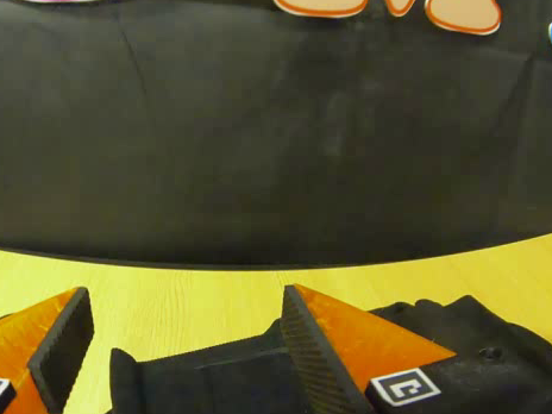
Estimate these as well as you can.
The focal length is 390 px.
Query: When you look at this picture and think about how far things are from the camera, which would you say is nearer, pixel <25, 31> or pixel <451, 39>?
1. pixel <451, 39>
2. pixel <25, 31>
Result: 2.
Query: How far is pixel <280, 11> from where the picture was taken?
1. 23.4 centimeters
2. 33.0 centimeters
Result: 2.
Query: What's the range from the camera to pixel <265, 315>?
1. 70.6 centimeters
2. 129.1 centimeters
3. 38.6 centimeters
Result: 3.
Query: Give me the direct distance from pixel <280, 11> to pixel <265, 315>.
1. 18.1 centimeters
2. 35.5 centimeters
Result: 2.
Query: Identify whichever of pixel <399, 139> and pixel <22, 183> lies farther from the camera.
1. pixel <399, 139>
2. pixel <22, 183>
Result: 1.
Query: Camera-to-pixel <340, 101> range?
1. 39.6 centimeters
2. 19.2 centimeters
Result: 1.
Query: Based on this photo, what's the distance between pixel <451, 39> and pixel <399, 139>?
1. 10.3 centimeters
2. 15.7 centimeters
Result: 2.
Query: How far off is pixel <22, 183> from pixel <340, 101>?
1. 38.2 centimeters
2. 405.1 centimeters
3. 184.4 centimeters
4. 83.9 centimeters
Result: 1.
